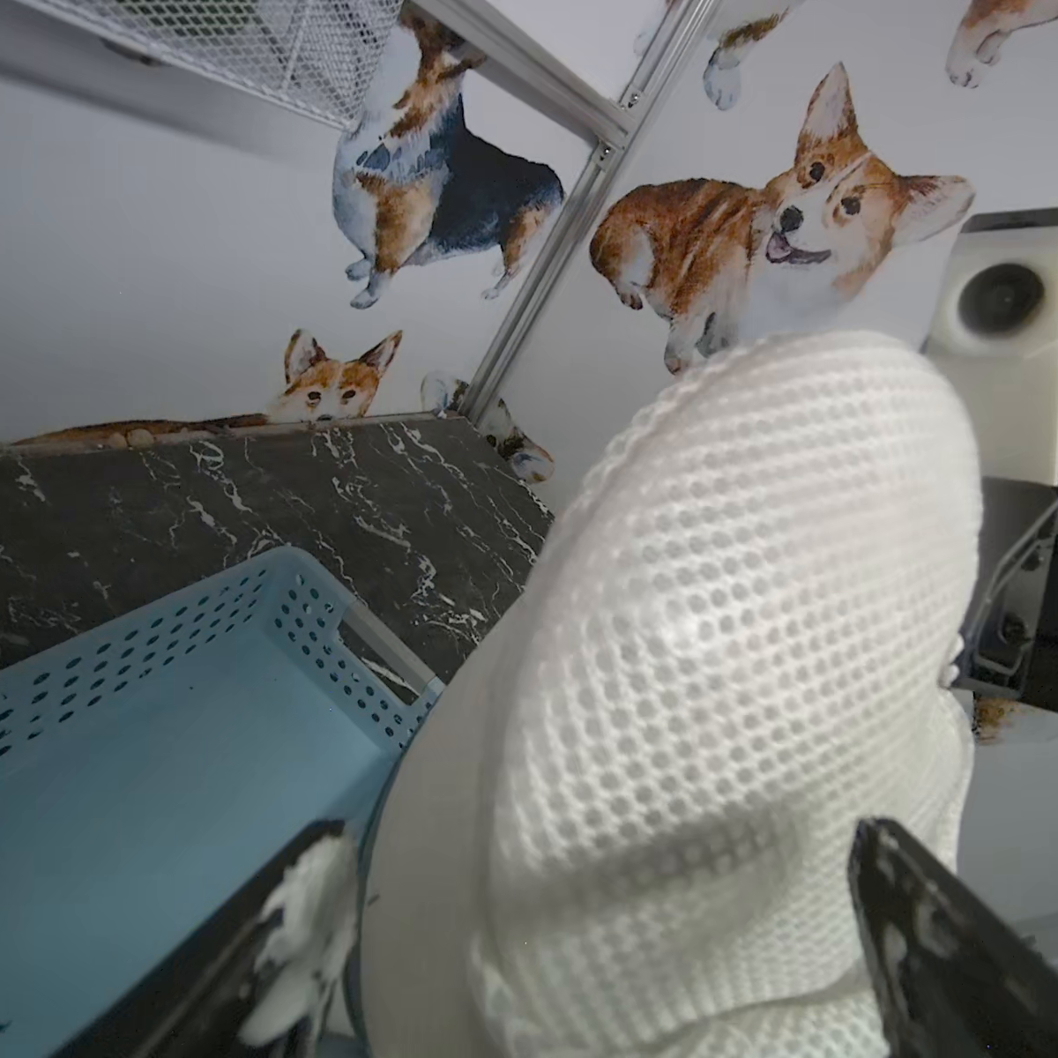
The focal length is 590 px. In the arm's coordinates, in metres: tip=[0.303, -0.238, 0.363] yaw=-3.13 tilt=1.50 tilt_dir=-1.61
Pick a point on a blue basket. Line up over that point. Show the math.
Blue basket: pixel (11, 843)
Spot straight below the gripper: (608, 851)
Gap right in the image ~ -0.145 m
Gap up in the image ~ 0.124 m
Image right, in the arm's axes = (cos(yaw), sin(yaw)) = (cos(-3.13), sin(-3.13)) = (-1.000, -0.012)
Image up, in the arm's axes = (-sin(yaw), cos(yaw)) = (0.012, -1.000)
Move = gap right * image right + gap up * image up = -0.145 * (-1.000, -0.012) + 0.124 * (0.012, -1.000) = (0.146, -0.122) m
Goal = tip + move = (0.303, -0.238) + (0.146, -0.122) = (0.449, -0.360) m
Distance to move = sqrt(0.146**2 + (-0.122)**2) = 0.190 m
Lined up before moving (within 0.02 m)? 0.190 >= 0.02, so no
